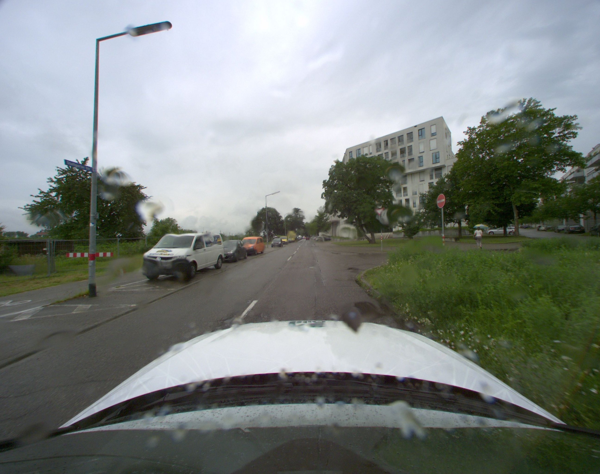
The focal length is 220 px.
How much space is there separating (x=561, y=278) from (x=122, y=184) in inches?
1572

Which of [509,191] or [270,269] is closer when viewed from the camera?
[270,269]

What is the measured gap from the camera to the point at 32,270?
478 inches

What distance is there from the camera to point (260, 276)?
30.3 feet

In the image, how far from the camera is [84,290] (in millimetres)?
6847

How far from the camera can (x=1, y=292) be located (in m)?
7.21

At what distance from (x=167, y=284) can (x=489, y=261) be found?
32.7 ft

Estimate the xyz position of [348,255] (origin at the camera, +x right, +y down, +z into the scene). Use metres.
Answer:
(3.39, 1.50, 17.10)

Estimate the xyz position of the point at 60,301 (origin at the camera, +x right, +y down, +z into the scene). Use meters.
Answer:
(-6.60, 1.77, 6.07)

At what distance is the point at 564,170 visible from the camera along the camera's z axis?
2391 cm

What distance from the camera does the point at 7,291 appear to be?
7505 millimetres

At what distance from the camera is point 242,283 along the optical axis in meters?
7.86

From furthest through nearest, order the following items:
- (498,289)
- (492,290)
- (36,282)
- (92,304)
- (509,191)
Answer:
1. (509,191)
2. (36,282)
3. (92,304)
4. (498,289)
5. (492,290)

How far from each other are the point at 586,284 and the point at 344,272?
6754 millimetres

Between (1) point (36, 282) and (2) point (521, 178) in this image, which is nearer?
(1) point (36, 282)

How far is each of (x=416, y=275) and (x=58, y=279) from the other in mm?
13632

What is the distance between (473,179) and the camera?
28.4 meters

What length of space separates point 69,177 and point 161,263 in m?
28.6

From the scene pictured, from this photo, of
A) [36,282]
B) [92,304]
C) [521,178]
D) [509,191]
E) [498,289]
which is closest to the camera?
[498,289]

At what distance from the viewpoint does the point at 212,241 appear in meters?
11.9

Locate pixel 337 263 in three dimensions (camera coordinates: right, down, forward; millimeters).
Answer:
(1867, 1524, 12600)

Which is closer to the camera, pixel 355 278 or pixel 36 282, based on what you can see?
pixel 355 278

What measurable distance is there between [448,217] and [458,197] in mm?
3849
